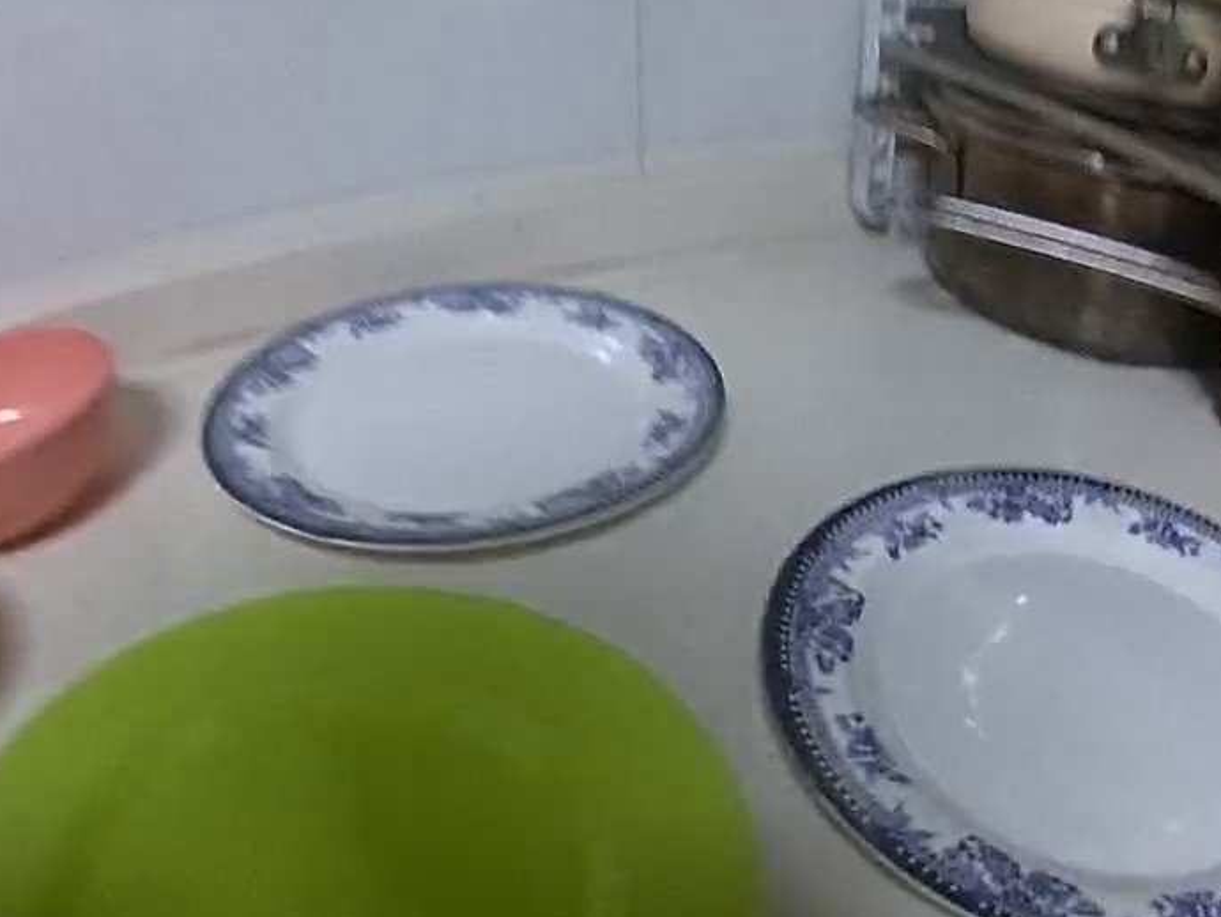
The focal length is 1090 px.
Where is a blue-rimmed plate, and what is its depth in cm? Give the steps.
Position in the image: (452, 415)
Opposite edges: (203, 447), (723, 384)
Size in the image = √((723 − 203)² + (447 − 384)²) = 524 px
Real size ≈ 21.8 cm
Depth = focal length × real size ÷ size in the image = 1090 × 21.8 ÷ 524 = 45.3 cm
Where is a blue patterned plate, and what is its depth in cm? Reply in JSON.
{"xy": [1071, 703], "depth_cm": 31.7}
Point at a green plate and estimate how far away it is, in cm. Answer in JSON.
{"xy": [402, 878], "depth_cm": 27.7}
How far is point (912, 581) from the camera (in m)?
0.360
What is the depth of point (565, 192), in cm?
55.2
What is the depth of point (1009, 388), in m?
0.468
